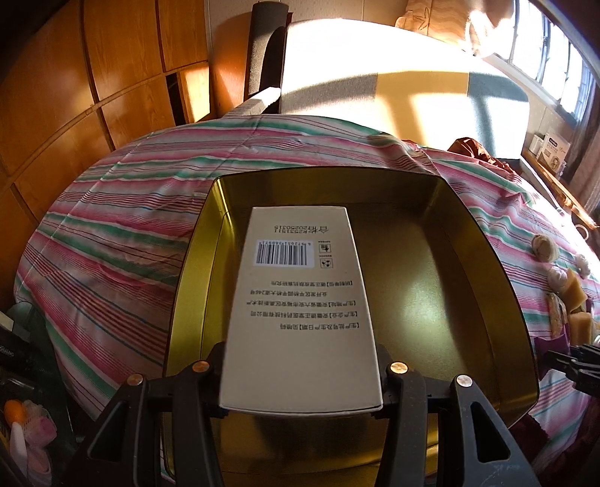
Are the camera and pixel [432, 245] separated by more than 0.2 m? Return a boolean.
True

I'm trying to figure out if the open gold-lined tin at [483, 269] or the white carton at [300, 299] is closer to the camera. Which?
The white carton.

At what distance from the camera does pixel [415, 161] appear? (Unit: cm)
32.1 cm.

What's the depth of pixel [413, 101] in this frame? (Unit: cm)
65.3 cm.

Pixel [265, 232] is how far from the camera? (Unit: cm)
10.8 cm.

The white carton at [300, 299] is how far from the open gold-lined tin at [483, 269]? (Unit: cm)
21.3 cm.

